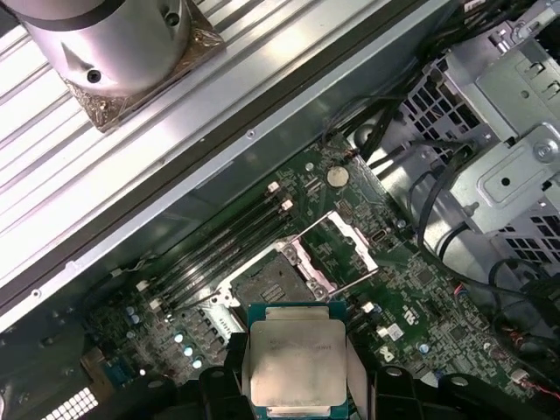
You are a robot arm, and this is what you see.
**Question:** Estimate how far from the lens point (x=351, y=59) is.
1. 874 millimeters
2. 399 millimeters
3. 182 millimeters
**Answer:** 3

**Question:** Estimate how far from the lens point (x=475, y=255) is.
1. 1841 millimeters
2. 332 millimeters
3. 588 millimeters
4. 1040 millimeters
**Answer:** 2

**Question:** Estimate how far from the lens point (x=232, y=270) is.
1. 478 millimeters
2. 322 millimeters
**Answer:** 2

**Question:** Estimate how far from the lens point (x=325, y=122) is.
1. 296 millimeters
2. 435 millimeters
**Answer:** 1

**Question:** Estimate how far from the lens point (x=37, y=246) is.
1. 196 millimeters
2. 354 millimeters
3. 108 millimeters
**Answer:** 2

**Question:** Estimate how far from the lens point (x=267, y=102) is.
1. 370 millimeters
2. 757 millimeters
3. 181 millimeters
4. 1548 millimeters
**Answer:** 3

